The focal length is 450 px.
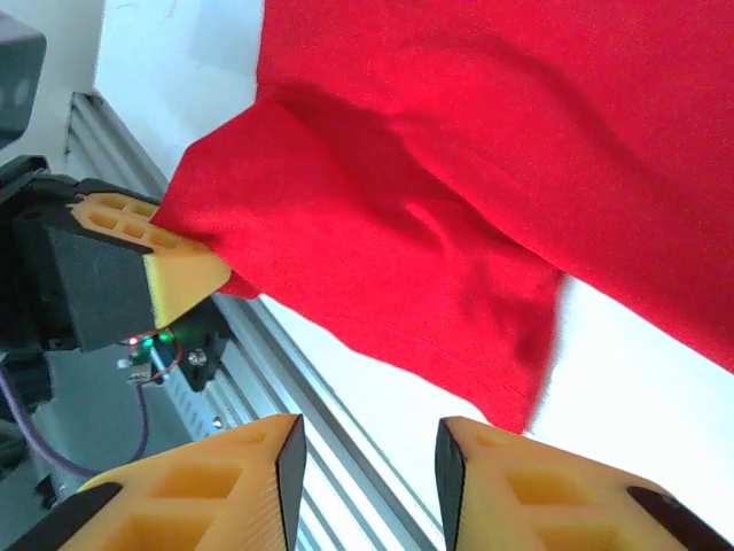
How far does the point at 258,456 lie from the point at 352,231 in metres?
0.12

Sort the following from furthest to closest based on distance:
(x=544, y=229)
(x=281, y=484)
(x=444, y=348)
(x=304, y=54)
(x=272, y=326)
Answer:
(x=272, y=326)
(x=304, y=54)
(x=444, y=348)
(x=544, y=229)
(x=281, y=484)

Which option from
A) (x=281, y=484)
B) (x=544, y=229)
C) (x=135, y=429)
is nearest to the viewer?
(x=281, y=484)

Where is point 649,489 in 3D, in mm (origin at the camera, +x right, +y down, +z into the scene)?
(41, 30, 64)

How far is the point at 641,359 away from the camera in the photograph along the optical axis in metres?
0.14

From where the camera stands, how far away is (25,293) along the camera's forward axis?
0.574 ft

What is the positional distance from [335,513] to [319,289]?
0.14m

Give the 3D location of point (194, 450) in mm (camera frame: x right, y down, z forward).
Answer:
(-28, 29, 74)

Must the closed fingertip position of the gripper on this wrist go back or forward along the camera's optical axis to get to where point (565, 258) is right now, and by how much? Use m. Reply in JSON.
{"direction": "forward", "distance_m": 0.059}

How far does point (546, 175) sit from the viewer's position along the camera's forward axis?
0.511 ft

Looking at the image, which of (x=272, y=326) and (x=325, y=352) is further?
(x=272, y=326)

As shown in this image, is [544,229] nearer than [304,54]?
Yes

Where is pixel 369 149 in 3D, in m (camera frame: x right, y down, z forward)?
(0.002, -0.058, 0.209)

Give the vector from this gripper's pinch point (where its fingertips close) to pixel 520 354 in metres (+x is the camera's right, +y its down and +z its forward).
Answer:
(0.057, -0.004, 0.076)

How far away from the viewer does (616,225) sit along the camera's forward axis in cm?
14.2

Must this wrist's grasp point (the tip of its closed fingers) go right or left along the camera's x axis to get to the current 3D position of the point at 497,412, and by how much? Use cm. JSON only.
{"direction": "right", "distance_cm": 4.9}

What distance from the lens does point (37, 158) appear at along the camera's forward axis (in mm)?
214

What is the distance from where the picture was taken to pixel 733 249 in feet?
0.41

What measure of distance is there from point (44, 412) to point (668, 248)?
0.91 m

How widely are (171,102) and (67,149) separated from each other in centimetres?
29.3

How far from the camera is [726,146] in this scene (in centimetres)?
12.3

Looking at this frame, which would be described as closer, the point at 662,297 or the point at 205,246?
the point at 662,297

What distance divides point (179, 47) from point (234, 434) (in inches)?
13.91

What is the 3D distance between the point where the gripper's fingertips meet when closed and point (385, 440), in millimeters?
140

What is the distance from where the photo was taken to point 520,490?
0.234 ft

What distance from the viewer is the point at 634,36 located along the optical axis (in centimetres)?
13.7

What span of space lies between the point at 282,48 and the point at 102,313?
0.17 meters
